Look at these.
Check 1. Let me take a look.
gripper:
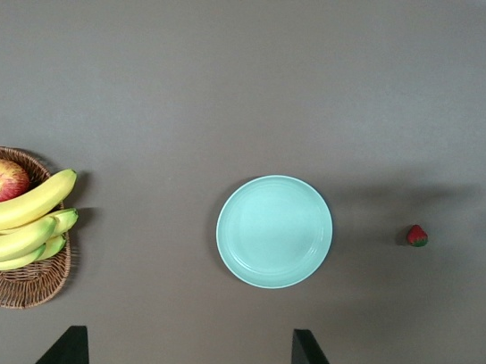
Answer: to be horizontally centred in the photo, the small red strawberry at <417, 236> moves left.
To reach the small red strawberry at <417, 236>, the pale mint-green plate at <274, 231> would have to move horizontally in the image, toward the right.
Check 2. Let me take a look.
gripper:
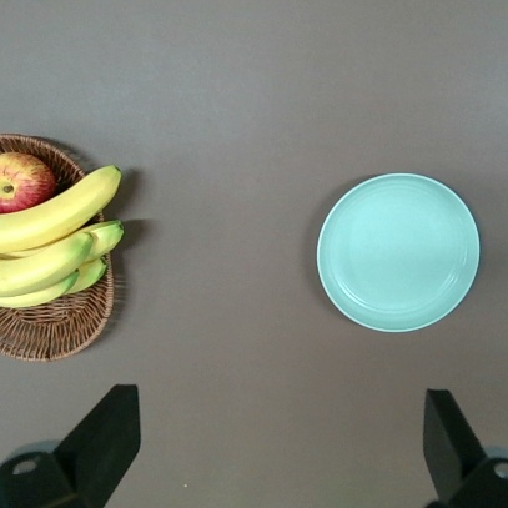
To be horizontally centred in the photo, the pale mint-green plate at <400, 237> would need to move left.
